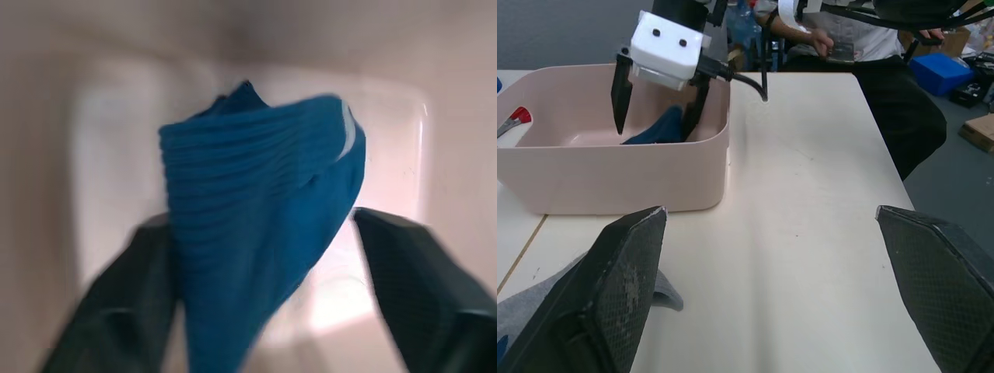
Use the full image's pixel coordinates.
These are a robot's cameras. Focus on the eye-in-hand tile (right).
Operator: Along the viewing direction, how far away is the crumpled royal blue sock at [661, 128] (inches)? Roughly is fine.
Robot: Around 14 in.
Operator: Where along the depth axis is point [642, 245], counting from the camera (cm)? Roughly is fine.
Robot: Around 8 cm.
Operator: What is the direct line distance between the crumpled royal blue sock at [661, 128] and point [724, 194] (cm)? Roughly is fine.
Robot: Around 10 cm.
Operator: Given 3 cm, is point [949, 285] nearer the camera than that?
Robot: No.
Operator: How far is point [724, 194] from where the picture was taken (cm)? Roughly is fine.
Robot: Around 34 cm.
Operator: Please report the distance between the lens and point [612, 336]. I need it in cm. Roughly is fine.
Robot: Around 6 cm.
